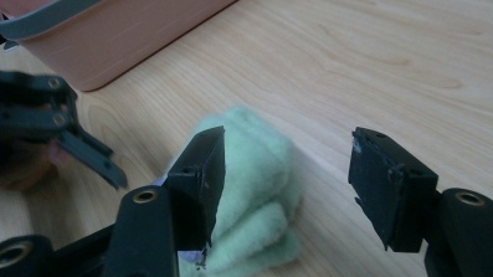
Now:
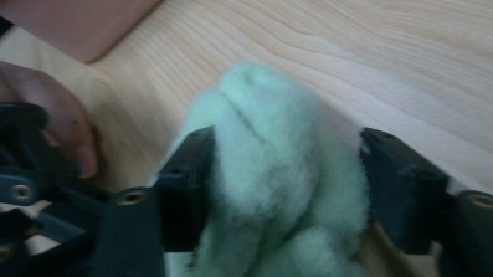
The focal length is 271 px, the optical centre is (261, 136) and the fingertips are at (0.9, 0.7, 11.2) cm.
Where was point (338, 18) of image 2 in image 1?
[288, 84]
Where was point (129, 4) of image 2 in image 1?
[132, 51]
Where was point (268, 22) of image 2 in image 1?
[242, 80]
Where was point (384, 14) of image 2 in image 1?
[315, 85]
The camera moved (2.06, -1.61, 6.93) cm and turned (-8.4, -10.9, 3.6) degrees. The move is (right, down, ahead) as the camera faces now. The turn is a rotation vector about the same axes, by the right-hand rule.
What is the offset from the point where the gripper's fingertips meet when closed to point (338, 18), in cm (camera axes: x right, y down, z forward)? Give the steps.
Same point in image 1: (288, 84)
Lens distortion: small
Corrected for the turn = (288, 84) rotated by (8.4, 10.9, -3.6) degrees = (339, 35)
Disparity in y = 35 − 18 = 17 px
Pixels from centre = 35 − 136 = -101 px
Depth = (focal length × move down − pixels from centre × move ahead) / disparity = (271 × (-1.61) − (-101) × 6.93) / 17 = (-436.31 − (-699.93)) / 17 = 263.62 / 17 = 15.5 cm
Right of the camera = (x − centre x) × depth / focal length = (338 − 261) × 15.5 / 271 = 4.4 cm
Down from the camera = (y − centre y) × depth / focal length = (18 − 136) × 15.5 / 271 = -6.7 cm
From the fingertips = (right, down, depth) − fingertips = (4.4, -6.7, 15.5) − (0.9, 0.7, 11.2) = (3.5, -7.4, 4.3) cm
Would the fingertips close on that exact spot? no
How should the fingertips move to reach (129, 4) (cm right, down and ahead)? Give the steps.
Same point in image 1: (132, 51)
Lens distortion: small
Corrected for the turn = (132, 51) rotated by (8.4, 10.9, -3.6) degrees = (179, 20)
Disparity in x = 179 − 129 = 50 px
Pixels from centre = 179 − 261 = -82 px
Depth = (focal length × move right − pixels from centre × move ahead) / disparity = (271 × 2.06 − (-82) × 6.93) / 50 = (558.26 − (-568.26)) / 50 = 1126.52 / 50 = 22.5 cm
Right of the camera = (x − centre x) × depth / focal length = (129 − 261) × 22.5 / 271 = -11.0 cm
Down from the camera = (y − centre y) × depth / focal length = (4 − 136) × 22.5 / 271 = -11.0 cm
From the fingertips = (right, down, depth) − fingertips = (-11.0, -11.0, 22.5) − (0.9, 0.7, 11.2) = (-11.9, -11.7, 11.3) cm
Would the fingertips close on that exact spot? no
